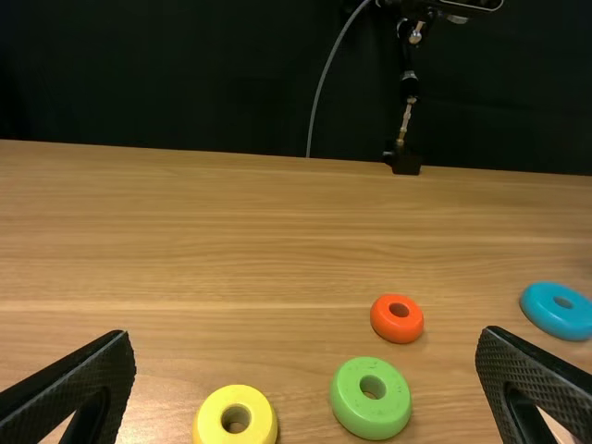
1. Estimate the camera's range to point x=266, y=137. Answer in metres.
0.663
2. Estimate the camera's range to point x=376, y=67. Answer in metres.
0.642
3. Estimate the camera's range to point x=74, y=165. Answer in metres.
0.499
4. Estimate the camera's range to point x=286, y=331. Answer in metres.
0.288
